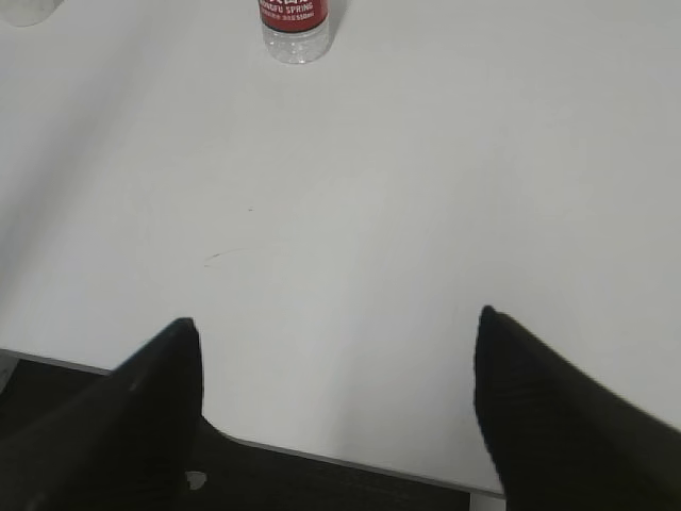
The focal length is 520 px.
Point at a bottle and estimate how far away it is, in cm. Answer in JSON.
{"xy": [294, 23], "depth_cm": 46.8}
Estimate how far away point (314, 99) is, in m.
0.48
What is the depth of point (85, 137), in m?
0.46
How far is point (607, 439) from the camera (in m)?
0.07
